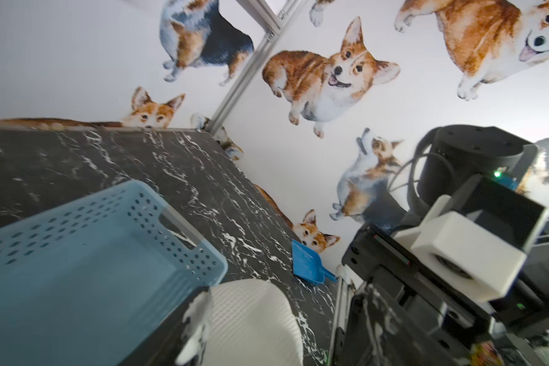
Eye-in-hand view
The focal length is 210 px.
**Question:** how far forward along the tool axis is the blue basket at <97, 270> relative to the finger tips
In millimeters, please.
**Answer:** 148mm

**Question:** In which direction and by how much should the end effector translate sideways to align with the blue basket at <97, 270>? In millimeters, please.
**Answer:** 276mm to the left

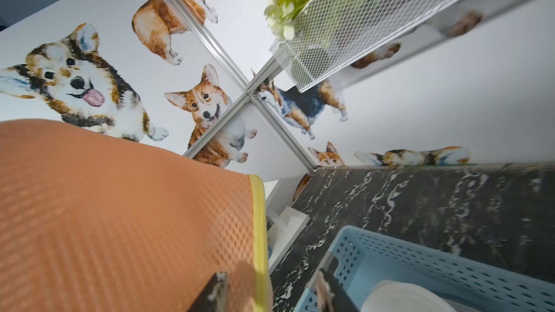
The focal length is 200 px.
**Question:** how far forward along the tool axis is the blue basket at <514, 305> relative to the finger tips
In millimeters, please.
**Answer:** 95mm

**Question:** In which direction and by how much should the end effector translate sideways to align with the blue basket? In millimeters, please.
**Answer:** 299mm to the right

